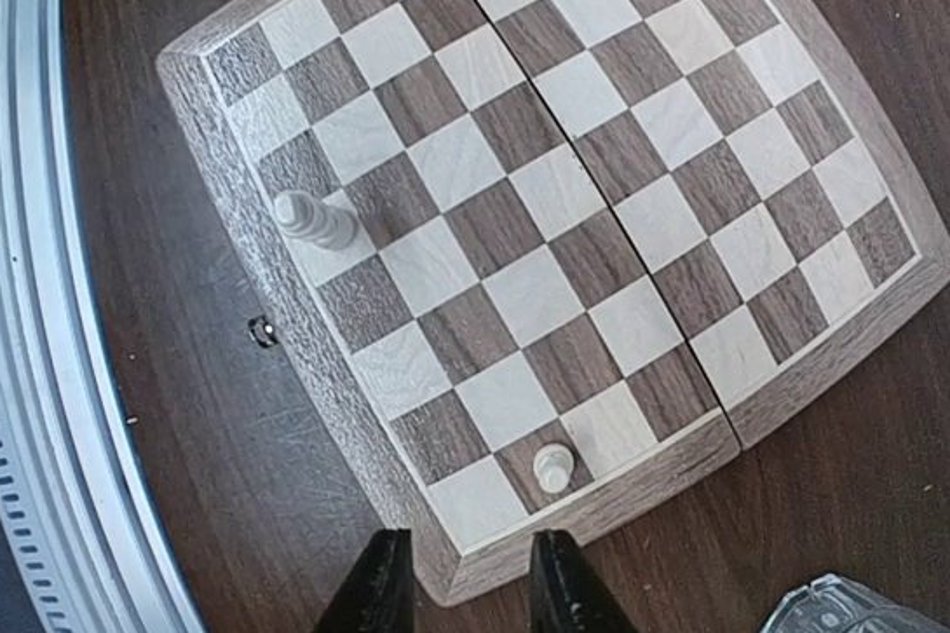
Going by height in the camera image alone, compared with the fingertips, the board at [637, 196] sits higher.
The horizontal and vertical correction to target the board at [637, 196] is 6.7 cm right and 1.3 cm up.
